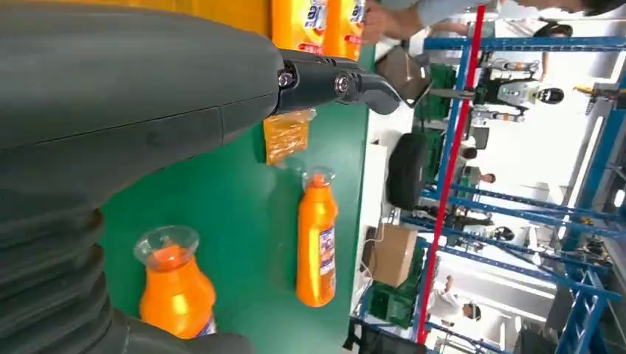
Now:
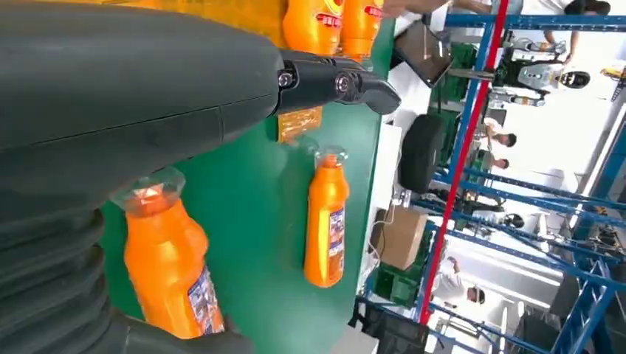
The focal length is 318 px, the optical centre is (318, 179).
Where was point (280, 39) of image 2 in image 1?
hidden
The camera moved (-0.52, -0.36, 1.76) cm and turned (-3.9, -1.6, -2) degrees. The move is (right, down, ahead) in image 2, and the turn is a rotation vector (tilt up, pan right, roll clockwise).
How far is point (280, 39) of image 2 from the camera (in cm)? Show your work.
In image 1: hidden, so can't triangulate
Depth by eye ~ 42.5 cm
